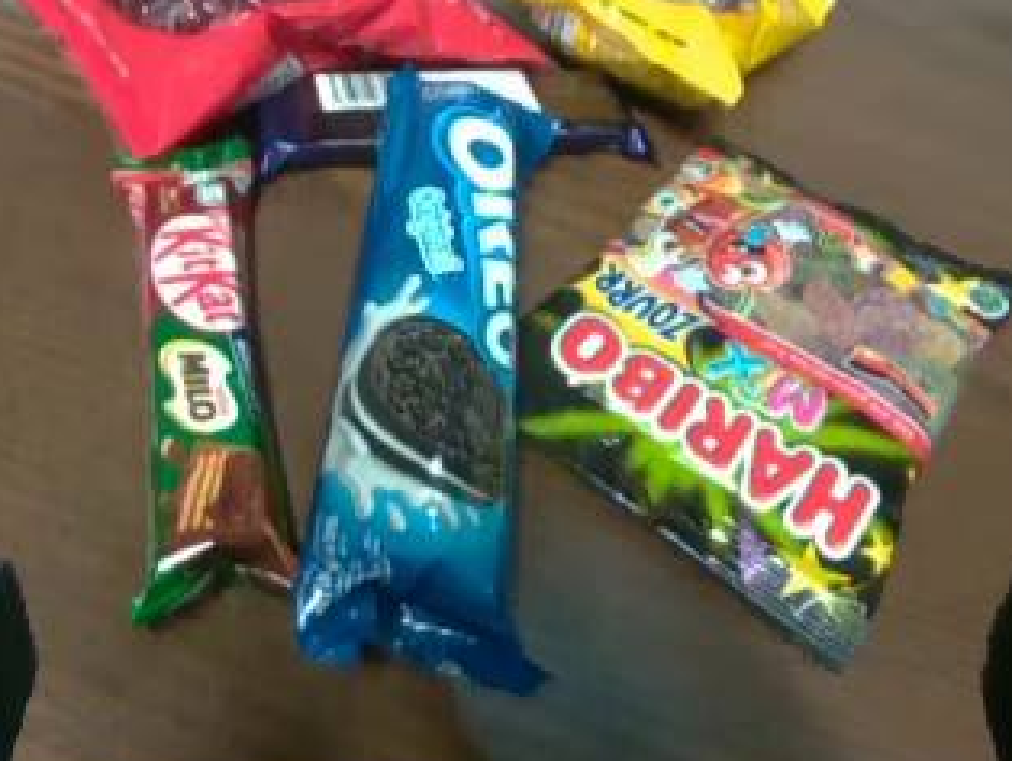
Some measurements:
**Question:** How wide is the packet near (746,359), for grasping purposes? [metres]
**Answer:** About 0.112 m.

